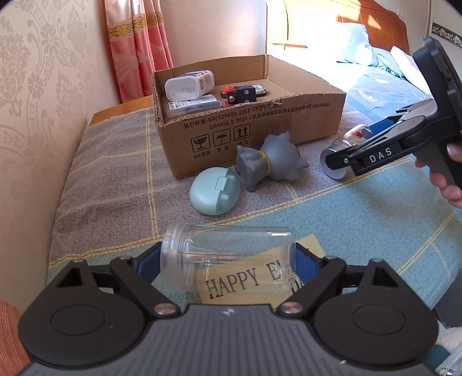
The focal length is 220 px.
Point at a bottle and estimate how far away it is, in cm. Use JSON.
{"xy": [214, 260], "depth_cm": 12.2}
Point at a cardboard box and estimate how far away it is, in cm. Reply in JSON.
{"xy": [300, 103], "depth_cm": 23.2}
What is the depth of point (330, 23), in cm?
102.7
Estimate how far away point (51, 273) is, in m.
0.17
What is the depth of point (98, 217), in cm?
21.4
